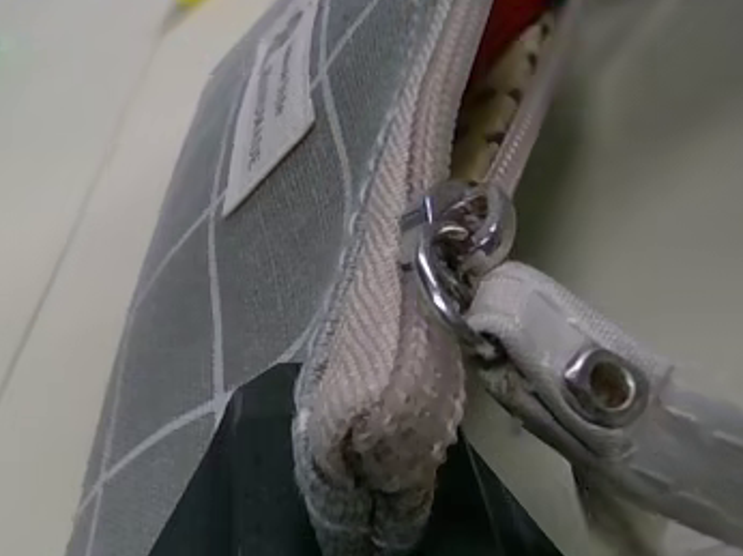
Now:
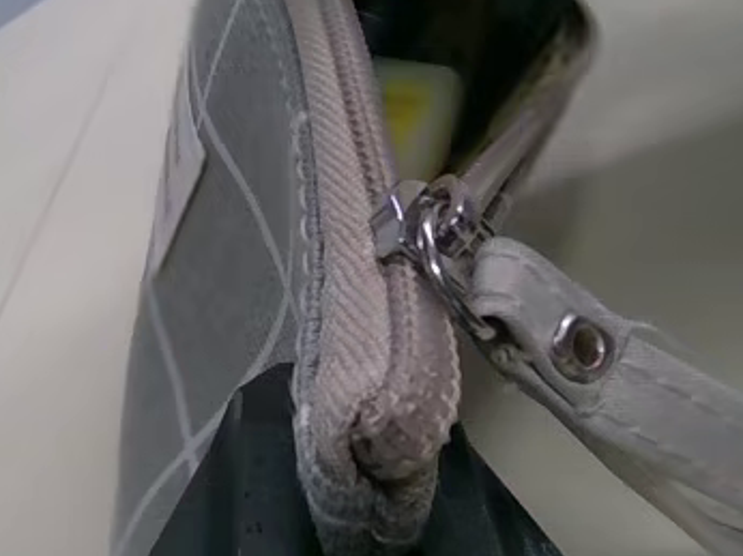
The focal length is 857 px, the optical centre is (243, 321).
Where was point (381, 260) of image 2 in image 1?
moved
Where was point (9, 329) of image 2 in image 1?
[116, 174]
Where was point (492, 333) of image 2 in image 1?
on the gripper
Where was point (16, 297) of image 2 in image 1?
[121, 144]
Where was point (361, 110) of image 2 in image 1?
moved
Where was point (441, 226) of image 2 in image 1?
on the gripper
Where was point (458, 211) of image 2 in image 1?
on the gripper
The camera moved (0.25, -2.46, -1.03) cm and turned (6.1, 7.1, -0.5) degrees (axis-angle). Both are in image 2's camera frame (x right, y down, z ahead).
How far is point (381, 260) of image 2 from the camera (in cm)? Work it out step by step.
In image 1: it moved, so can't triangulate
Depth ≈ 7.5 cm
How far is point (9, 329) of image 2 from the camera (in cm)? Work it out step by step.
In image 1: (116, 174)
Lens distortion: small
Without the rotation = (116, 174) rotated by (-6.1, -7.1, 0.5) degrees = (8, 262)
Shift in y = 262 - 329 = -67 px
Pixels from centre = 262 - 321 = -59 px
Depth = (focal length · move down - pixels from centre · move ahead) / shift = (857 · (-2.46) - (-59) · (-1.03)) / (-67) = (-2108.22 - 60.77) / (-67) = -2168.99 / (-67) = 32.4 cm
